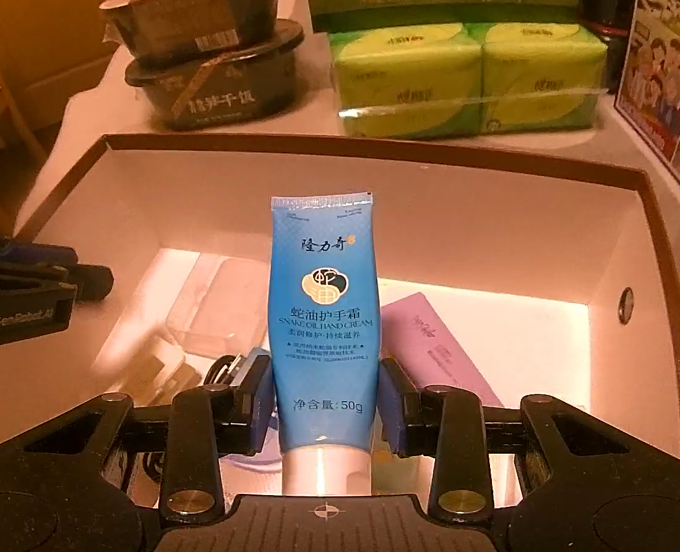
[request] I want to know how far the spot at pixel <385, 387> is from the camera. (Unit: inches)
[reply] The depth is 4.9 in.
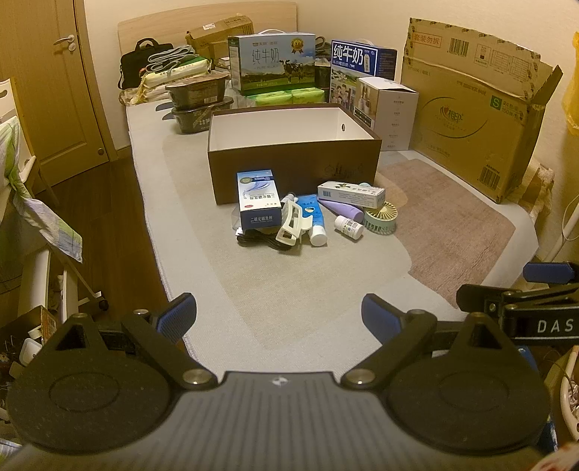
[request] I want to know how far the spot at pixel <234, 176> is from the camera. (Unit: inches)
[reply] The depth is 20.0 in.
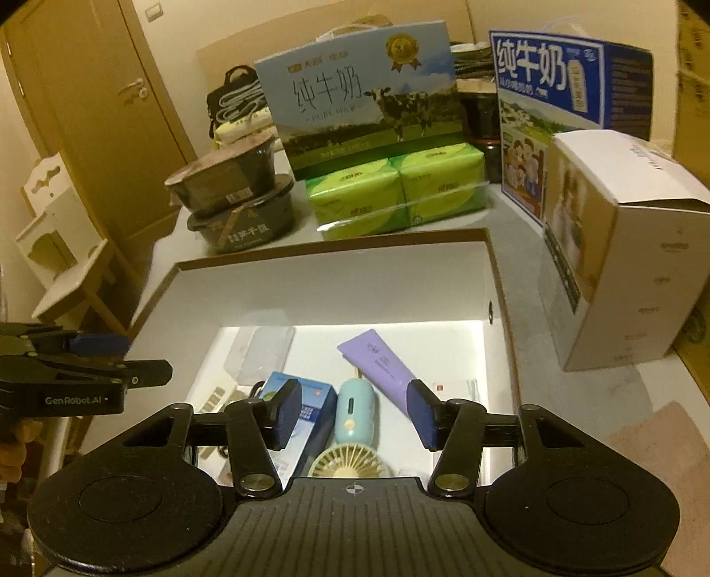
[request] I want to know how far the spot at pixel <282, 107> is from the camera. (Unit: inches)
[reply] The depth is 15.6 in.
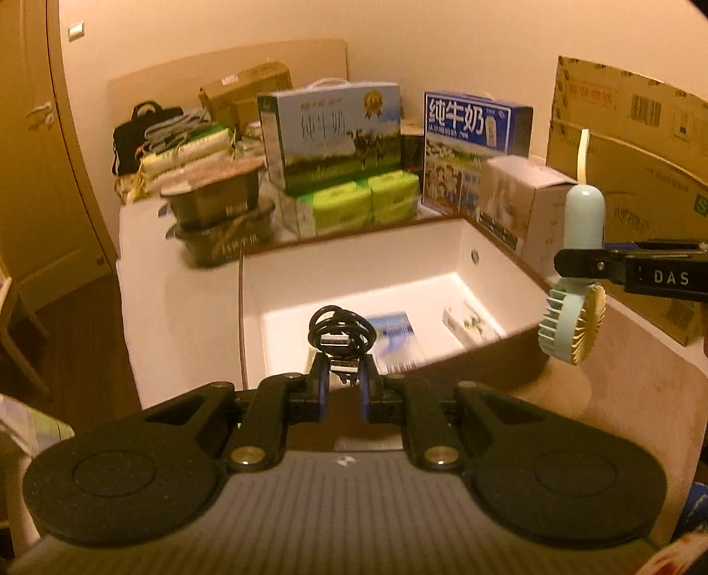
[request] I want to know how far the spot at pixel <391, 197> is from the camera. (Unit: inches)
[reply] The depth is 26.2 in.
